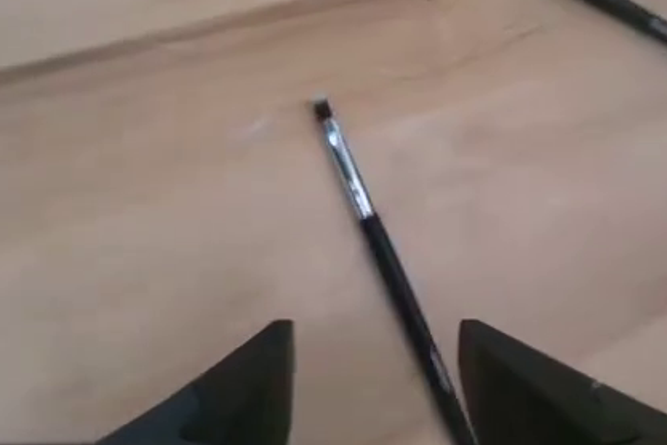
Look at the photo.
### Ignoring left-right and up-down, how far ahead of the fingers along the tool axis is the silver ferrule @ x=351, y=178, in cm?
Along the tool axis, the silver ferrule @ x=351, y=178 sits beyond the tool tip by 6.0 cm.

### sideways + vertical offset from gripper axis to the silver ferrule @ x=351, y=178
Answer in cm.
To line the gripper up with the silver ferrule @ x=351, y=178 in its own frame, it should move 0.5 cm left and 2.3 cm up.

